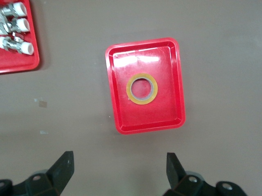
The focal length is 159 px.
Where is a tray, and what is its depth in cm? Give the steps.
Location: (172, 114)
Edges: (140, 41), (152, 131)
Apparent span = sqrt((152 - 140)**2 + (131 - 41)**2) = 91 px
Actual span ~ 33.2 cm
Distance from the camera = focal length * actual span / apparent span = 159 * 33.2 / 91 = 58.0 cm
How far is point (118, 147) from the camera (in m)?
0.636
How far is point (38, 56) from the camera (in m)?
0.565
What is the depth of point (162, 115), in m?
0.622
